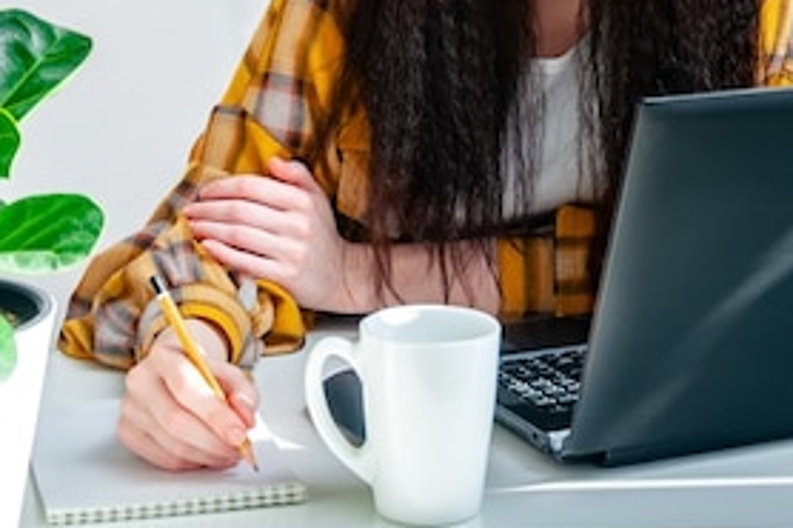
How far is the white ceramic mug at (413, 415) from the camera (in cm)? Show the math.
Opposite edges: (404, 306), (405, 526)
True span ≈ 11.7 cm
Apparent span = √((405 - 404)² + (526 - 306)²) = 220 px
Focal length ≈ 2080 px
Distance from the camera = focal length × true span / apparent span = 2080 × 11.7 / 220 = 110.6 cm
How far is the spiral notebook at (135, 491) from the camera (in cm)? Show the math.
Opposite edges: (31, 481), (290, 464)
True span ≈ 14.6 cm
Apparent span = √((290 - 31)² + (481 - 464)²) = 260 px
Distance from the camera = focal length × true span / apparent span = 2080 × 14.6 / 260 = 116.8 cm
